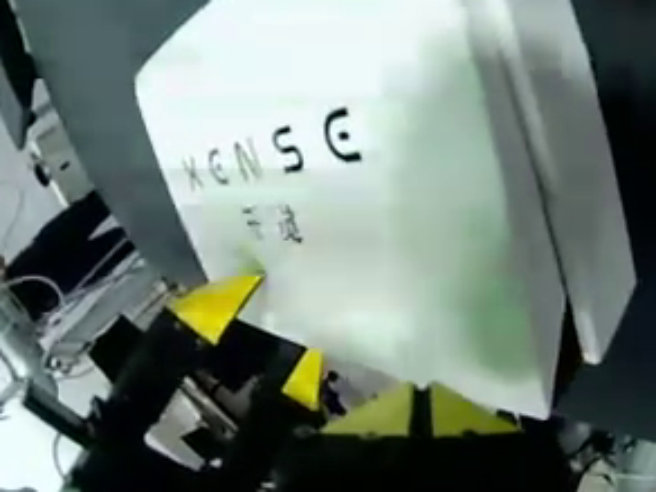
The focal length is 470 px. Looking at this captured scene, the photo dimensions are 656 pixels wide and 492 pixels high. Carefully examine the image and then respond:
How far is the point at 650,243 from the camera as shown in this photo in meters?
0.129

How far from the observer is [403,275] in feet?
0.444

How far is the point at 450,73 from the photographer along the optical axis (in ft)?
0.307

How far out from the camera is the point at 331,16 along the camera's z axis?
0.109 meters

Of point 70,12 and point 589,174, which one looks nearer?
point 589,174

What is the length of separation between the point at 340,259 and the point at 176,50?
0.110 metres

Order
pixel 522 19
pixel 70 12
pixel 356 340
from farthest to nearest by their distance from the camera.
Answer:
pixel 70 12 → pixel 356 340 → pixel 522 19

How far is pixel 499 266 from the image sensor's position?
0.357 ft

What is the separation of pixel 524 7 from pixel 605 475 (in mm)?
1283

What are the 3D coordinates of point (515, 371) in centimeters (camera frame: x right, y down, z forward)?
(5.1, 3.6, 12.1)

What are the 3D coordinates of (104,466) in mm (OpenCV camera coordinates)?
(-89, 84, 152)

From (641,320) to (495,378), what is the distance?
76 mm

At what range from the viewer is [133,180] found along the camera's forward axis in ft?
1.617

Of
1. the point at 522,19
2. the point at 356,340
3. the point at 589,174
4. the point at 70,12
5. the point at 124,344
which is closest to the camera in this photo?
the point at 522,19

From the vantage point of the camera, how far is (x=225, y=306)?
18.5 centimetres

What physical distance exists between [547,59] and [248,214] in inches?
4.93

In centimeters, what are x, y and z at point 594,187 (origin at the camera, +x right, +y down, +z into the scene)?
(7.2, -1.5, 11.3)

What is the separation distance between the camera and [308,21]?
11.5 centimetres

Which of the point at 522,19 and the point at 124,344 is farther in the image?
the point at 124,344

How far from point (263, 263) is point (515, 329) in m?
0.110

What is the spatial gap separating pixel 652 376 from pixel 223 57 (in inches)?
8.50

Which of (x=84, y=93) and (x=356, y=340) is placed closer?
(x=356, y=340)

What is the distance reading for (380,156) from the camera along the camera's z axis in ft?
0.391
